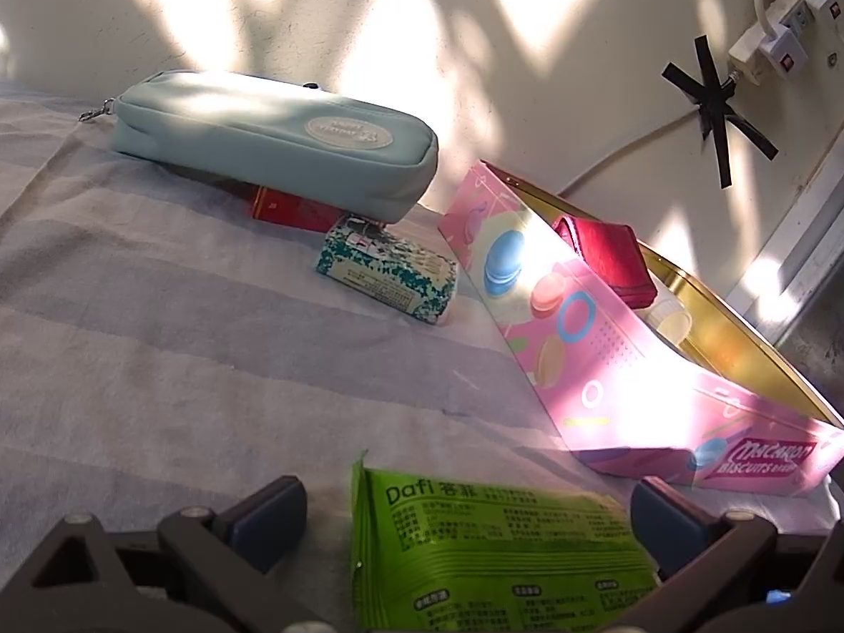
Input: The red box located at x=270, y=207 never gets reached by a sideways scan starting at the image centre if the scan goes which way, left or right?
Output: Right.
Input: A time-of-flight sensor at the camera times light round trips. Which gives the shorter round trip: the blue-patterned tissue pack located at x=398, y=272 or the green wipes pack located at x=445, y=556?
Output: The green wipes pack.
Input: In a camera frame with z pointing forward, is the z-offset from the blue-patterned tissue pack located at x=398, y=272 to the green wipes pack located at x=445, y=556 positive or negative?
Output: Negative.
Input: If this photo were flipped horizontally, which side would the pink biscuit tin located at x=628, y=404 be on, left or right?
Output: Left.
